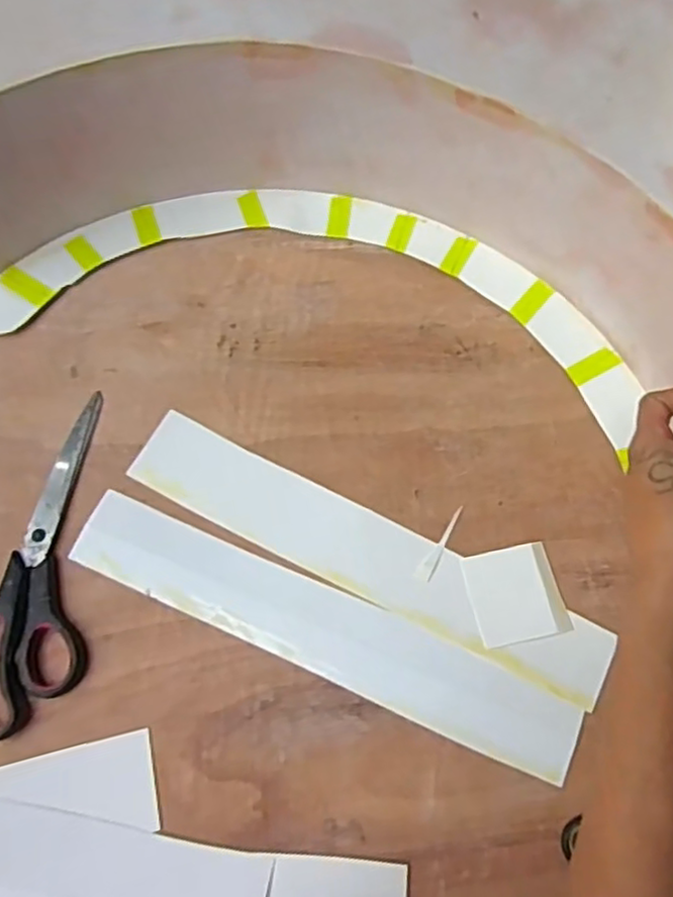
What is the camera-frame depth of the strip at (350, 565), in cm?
48.3
